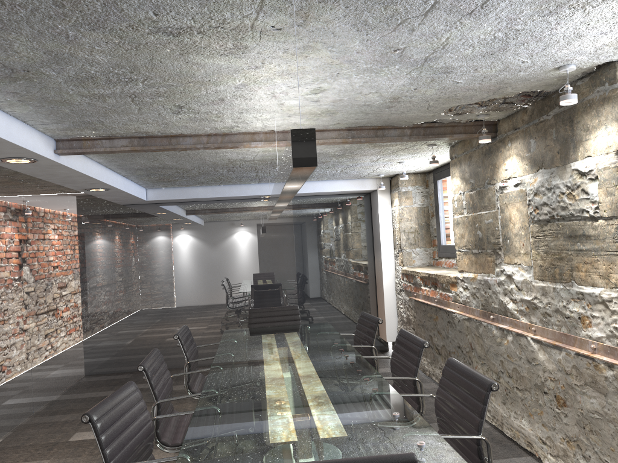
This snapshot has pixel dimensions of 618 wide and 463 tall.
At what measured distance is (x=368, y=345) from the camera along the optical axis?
3.91m

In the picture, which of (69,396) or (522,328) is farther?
(69,396)

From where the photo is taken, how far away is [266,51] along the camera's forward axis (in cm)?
205

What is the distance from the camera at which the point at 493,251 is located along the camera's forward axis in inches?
147

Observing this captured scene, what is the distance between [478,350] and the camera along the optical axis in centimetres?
406

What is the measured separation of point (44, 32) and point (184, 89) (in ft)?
2.52

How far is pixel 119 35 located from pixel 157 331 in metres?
5.17

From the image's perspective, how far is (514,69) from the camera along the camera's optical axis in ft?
8.04

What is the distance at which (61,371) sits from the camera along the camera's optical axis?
5.64 metres

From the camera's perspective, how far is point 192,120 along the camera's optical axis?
3053mm

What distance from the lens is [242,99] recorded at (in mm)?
2678

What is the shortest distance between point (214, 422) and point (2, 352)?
10.1 feet

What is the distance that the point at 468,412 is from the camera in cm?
215

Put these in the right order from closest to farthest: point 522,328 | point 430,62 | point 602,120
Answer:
point 430,62 < point 602,120 < point 522,328

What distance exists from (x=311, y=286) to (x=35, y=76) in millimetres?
4811

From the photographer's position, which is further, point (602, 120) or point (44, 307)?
point (44, 307)

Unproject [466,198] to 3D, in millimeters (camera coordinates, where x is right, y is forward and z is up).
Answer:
(1222, 4144, 259)

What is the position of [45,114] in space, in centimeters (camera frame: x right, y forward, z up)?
(-136, 276, 60)

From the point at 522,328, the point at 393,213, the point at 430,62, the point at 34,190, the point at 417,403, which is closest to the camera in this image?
the point at 430,62

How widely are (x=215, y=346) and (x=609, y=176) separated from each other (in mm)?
5082

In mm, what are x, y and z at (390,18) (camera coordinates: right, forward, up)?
(274, 1808, 721)

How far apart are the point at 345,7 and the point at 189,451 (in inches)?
62.2

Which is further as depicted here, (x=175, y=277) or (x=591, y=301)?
(x=175, y=277)
